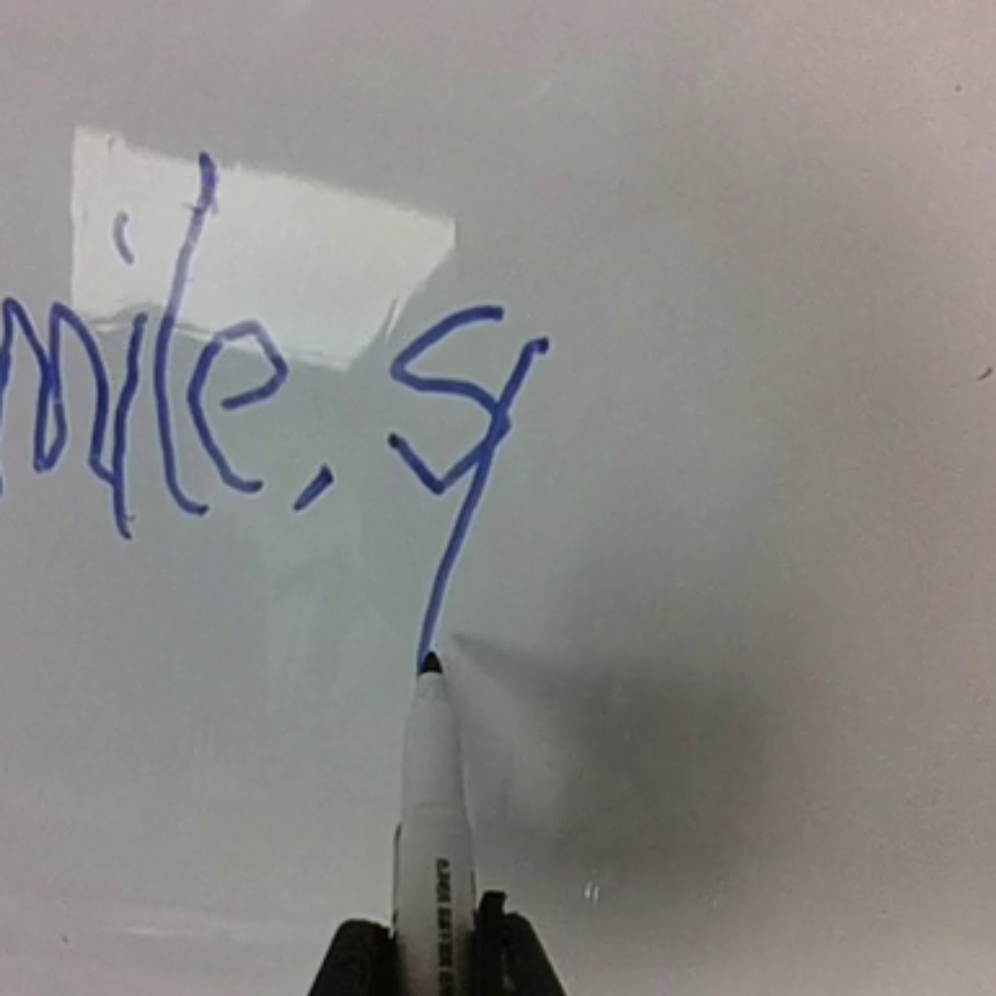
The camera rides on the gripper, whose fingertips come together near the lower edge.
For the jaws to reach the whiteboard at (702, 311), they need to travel 2 inches right, 2 inches up and 3 inches forward.
